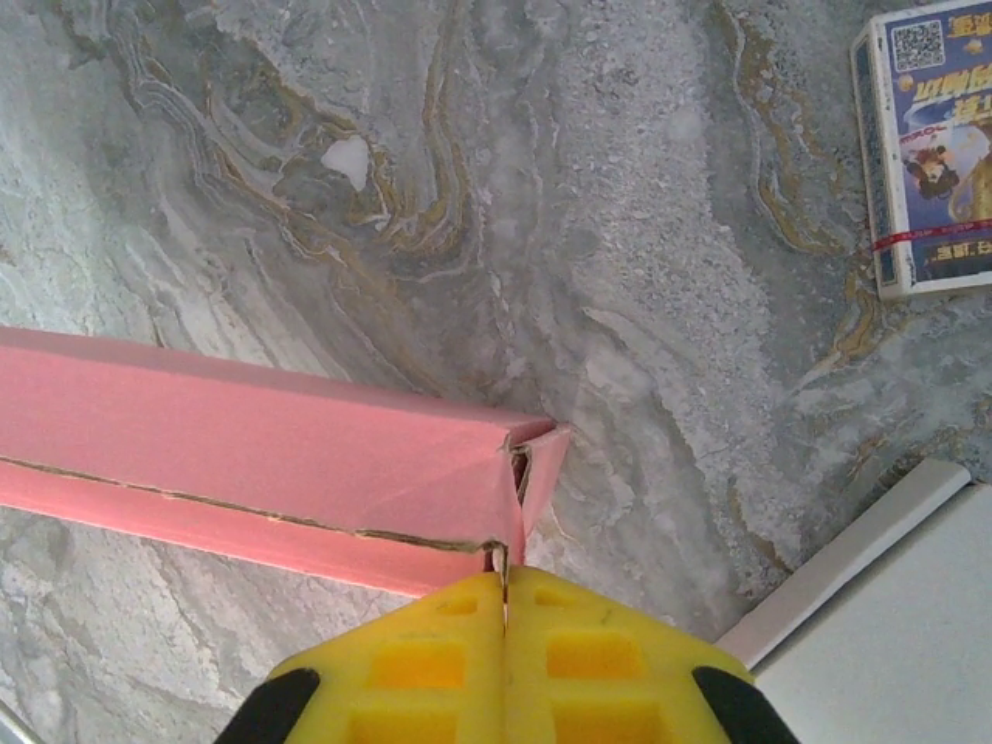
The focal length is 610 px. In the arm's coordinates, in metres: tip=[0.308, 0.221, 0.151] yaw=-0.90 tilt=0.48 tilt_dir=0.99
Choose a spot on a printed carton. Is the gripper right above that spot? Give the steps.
Printed carton: at (927, 148)
Where the gripper would land: (561, 471)
Error right in the image ≈ 0.117 m
Error up in the image ≈ 0.104 m
Image right, in the arm's axes = (cos(yaw), sin(yaw)) = (cos(-0.90), sin(-0.90)) = (0.622, -0.783)
Image up, in the arm's axes = (-sin(yaw), cos(yaw)) = (0.783, 0.622)
Move = error right · image right + error up · image up = 0.117 · (0.622, -0.783) + 0.104 · (0.783, 0.622) = (0.154, -0.027) m
New position = tip + move = (0.308, 0.221) + (0.154, -0.027) = (0.462, 0.194) m
Distance to move = √(0.154² + (-0.027)²) = 0.156 m
Lined up (within 0.02 m)? 0.156 ≥ 0.02, so no
